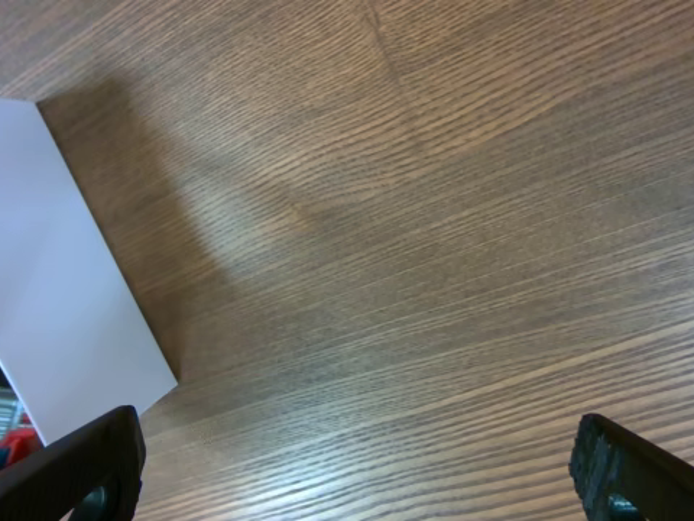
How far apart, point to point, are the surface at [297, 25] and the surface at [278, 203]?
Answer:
approx. 9.1 cm
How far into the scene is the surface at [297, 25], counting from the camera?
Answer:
approx. 23.5 cm
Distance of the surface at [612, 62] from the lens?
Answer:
approx. 20.5 cm
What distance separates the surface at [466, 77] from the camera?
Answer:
approx. 22.1 cm
